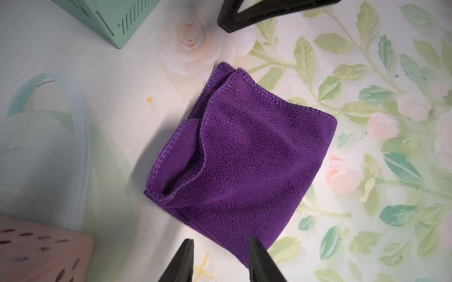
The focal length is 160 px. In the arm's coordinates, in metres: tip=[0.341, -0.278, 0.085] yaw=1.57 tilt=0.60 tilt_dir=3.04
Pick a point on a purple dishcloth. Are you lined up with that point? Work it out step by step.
Purple dishcloth: at (236, 167)
Spot straight below the gripper: (218, 208)
Offset right in the image ≈ 0.017 m
Offset up in the image ≈ 0.038 m
Image right, in the arm's axes = (cos(yaw), sin(yaw)) = (cos(1.57), sin(1.57)) = (0.001, 1.000)
Image up, in the arm's axes = (-sin(yaw), cos(yaw)) = (-1.000, 0.001)
Move = offset right × image right + offset up × image up = 0.017 × (0.001, 1.000) + 0.038 × (-1.000, 0.001) = (-0.038, 0.017) m
Goal = tip + move = (0.341, -0.278) + (-0.038, 0.017) = (0.303, -0.261) m
Distance to move = √((-0.038)² + 0.017²) = 0.042 m
Lined up (within 0.02 m)? 0.042 ≥ 0.02, so no
